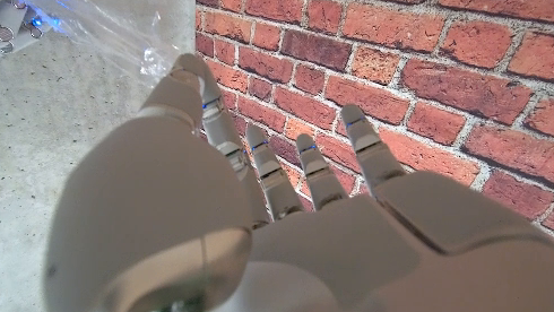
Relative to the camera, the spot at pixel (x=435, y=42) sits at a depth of 47 cm.
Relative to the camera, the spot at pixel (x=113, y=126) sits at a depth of 81 cm.
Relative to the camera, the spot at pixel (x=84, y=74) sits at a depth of 68 cm.
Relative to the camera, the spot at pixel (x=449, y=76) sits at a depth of 48 cm.
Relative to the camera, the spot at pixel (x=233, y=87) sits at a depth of 80 cm.
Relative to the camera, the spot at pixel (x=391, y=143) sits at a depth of 57 cm.
